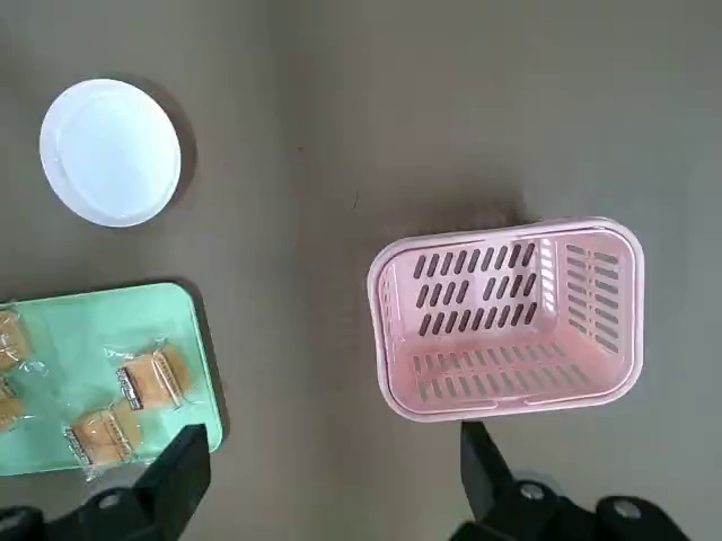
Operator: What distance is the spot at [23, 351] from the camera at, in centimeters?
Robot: It's roughly 62.1 cm from the lens.
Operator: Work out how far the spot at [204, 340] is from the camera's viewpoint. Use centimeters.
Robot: 62.5 cm from the camera.
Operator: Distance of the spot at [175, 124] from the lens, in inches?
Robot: 22.2 in from the camera.
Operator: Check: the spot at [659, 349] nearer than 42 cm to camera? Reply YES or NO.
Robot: NO
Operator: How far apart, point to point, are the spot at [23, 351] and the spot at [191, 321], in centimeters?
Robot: Around 24.8 cm, point to point.
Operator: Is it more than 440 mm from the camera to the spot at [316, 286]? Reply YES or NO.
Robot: YES
